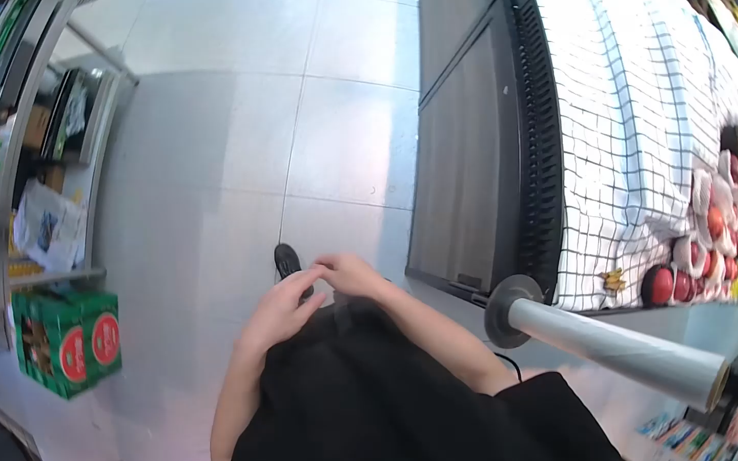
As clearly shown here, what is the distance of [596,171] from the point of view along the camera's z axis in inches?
20.35

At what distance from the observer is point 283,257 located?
124.4cm

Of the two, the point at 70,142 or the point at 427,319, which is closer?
the point at 427,319

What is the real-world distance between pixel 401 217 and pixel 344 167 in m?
0.34

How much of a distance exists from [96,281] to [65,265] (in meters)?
0.18

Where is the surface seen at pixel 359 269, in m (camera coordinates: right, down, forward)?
(-0.014, 0.058, 0.476)

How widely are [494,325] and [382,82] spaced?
1291 mm

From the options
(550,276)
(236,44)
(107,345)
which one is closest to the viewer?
(550,276)

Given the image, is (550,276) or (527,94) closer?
(550,276)

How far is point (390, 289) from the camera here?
0.46m

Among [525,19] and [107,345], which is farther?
[107,345]

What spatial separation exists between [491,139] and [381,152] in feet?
2.44

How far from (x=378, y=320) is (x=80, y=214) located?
1423mm

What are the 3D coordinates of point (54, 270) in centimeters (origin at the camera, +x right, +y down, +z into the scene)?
(-144.1, 18.8, 89.6)

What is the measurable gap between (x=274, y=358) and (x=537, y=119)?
0.67 meters

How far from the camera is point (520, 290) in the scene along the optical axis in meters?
0.46

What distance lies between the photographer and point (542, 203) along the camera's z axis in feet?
1.85

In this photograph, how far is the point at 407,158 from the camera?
141.7cm

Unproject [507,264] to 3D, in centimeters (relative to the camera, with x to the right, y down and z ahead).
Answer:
(29.0, 7.0, 61.0)

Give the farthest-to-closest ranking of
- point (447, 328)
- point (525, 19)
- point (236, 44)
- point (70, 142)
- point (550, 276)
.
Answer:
point (236, 44)
point (70, 142)
point (525, 19)
point (550, 276)
point (447, 328)

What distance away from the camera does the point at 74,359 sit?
77.1 cm

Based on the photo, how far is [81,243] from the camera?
982 mm

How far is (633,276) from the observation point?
52.7 centimetres
